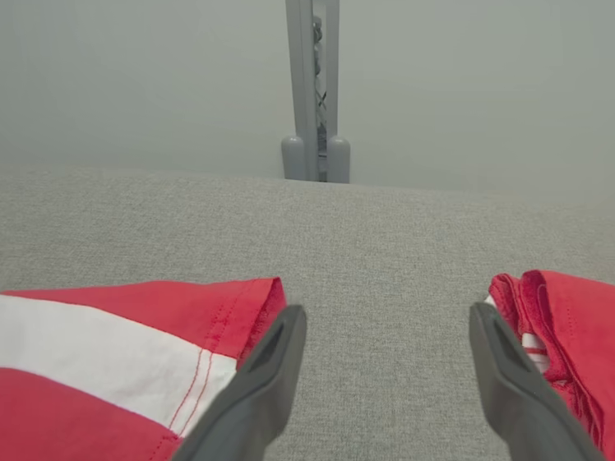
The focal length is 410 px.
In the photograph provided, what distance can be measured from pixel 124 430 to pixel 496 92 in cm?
64.5

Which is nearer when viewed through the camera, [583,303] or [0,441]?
[0,441]

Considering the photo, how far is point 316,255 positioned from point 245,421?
22.6cm

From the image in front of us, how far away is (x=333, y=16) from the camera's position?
22.95 inches

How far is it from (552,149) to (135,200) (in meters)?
0.646

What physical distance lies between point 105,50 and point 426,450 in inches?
26.74

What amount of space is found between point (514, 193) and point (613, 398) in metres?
0.622

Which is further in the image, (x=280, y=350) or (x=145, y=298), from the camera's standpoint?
(x=145, y=298)

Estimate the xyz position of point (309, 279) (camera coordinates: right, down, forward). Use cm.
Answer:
(0.2, 3.4, 27.7)

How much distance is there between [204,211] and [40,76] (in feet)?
1.673

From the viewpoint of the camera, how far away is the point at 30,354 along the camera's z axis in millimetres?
183

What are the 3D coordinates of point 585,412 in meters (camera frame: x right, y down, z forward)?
(0.132, 0.087, 0.172)

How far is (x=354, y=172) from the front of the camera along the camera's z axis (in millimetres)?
752

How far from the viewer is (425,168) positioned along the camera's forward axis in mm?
720

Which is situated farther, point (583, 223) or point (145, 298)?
point (583, 223)

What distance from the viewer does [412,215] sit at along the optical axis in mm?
343

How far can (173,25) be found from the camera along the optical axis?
611 millimetres

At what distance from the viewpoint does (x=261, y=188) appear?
38.2cm

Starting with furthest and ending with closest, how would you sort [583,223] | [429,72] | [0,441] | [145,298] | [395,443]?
1. [429,72]
2. [583,223]
3. [145,298]
4. [395,443]
5. [0,441]

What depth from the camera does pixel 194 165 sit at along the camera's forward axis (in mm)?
755

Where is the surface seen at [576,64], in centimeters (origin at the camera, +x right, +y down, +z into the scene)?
(40.2, -25.3, 56.3)

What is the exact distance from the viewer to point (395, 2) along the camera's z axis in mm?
558

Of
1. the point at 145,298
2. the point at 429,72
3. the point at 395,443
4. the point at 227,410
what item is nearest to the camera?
the point at 227,410
